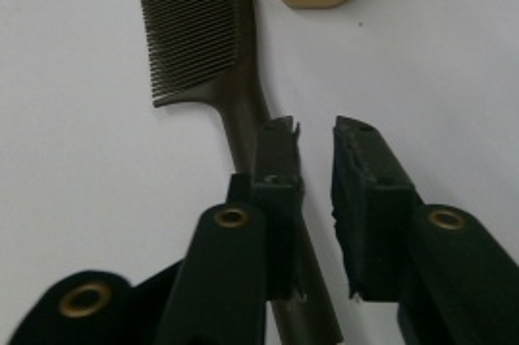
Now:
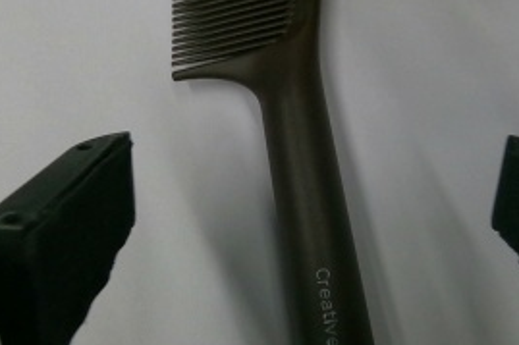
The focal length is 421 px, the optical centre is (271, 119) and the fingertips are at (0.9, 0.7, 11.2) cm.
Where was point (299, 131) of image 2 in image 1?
[250, 128]
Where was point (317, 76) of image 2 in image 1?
[259, 90]
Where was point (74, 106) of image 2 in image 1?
[78, 138]
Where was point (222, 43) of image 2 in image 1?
[188, 76]
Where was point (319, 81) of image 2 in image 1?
[261, 94]
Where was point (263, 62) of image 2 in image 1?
[219, 86]
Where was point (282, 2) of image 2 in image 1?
[229, 44]
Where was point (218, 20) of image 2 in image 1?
[183, 61]
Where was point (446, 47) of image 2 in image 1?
[350, 63]
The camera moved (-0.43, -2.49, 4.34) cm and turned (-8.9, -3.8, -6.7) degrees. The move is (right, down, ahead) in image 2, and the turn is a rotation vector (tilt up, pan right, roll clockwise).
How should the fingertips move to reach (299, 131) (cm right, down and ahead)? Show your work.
Same point in image 1: (250, 128)
Lens distortion: small
Corrected for the turn = (250, 128) rotated by (8.9, 3.8, 6.7) degrees = (281, 62)
Shift in y = 62 − 131 = -69 px
Pixels from centre = 62 − 119 = -57 px
Depth = (focal length × move down − pixels from centre × move ahead) / shift = (421 × (-2.49) − (-57) × 4.34) / (-69) = (-1048.29 − (-247.38)) / (-69) = -800.91 / (-69) = 11.6 cm
Right of the camera = (x − centre x) × depth / focal length = (299 − 271) × 11.6 / 421 = 0.8 cm
Down from the camera = (y − centre y) × depth / focal length = (131 − 119) × 11.6 / 421 = 0.3 cm
Offset = (right, down, depth) − fingertips = (0.8, 0.3, 11.6) − (0.9, 0.7, 11.2) = (-0.1, -0.4, 0.4) cm
Is that point where the fingertips would close? yes
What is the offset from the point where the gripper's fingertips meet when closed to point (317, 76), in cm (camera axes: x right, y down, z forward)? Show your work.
Same point in image 1: (259, 90)
Lens distortion: small
Corrected for the turn = (259, 90) rotated by (8.9, 3.8, 6.7) degrees = (294, 24)
Shift in y = 24 − 76 = -52 px
Pixels from centre = 24 − 119 = -95 px
Depth = (focal length × move down − pixels from centre × move ahead) / shift = (421 × (-2.49) − (-95) × 4.34) / (-52) = (-1048.29 − (-412.3)) / (-52) = -635.99 / (-52) = 12.2 cm
Right of the camera = (x − centre x) × depth / focal length = (317 − 271) × 12.2 / 421 = 1.3 cm
Down from the camera = (y − centre y) × depth / focal length = (76 − 119) × 12.2 / 421 = -1.2 cm
Offset = (right, down, depth) − fingertips = (1.3, -1.2, 12.2) − (0.9, 0.7, 11.2) = (0.4, -1.9, 1.0) cm
Is that point where the fingertips would close? no
